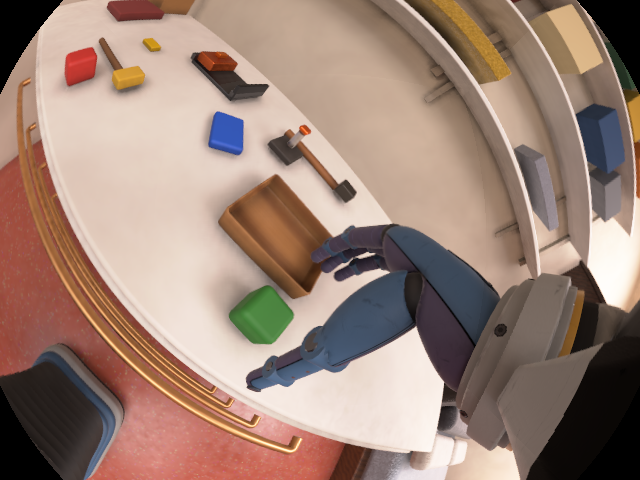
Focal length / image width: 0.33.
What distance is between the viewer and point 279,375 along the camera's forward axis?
0.106 m

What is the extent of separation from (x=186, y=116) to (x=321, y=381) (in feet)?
1.544

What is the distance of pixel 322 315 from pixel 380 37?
1.066 meters

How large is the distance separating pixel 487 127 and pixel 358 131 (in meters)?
0.594

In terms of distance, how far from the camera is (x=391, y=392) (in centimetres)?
34.2

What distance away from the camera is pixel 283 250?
307 millimetres

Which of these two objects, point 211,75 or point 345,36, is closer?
point 211,75

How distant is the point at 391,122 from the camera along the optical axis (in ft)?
2.721

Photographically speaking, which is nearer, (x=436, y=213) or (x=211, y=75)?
(x=211, y=75)

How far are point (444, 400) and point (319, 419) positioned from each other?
123.5 cm

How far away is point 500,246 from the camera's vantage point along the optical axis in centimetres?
92.1

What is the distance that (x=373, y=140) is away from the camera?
0.914 m

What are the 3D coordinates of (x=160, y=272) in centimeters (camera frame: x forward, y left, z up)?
(17.8, 16.9, -3.4)

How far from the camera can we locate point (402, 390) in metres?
0.368

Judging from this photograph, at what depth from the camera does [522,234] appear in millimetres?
769

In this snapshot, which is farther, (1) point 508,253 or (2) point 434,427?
(1) point 508,253

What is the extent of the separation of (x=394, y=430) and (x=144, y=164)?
642 mm

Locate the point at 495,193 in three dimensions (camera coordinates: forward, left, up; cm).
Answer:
(79.1, -88.4, 23.4)

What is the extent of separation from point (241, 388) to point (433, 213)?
1.115 m

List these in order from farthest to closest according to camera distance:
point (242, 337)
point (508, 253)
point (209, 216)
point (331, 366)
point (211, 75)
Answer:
point (508, 253), point (211, 75), point (209, 216), point (242, 337), point (331, 366)

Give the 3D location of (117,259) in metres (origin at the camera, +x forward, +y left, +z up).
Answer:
(0.146, 0.208, -0.020)

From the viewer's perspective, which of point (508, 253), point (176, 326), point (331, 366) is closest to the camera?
point (331, 366)

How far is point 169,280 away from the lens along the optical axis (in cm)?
18.3
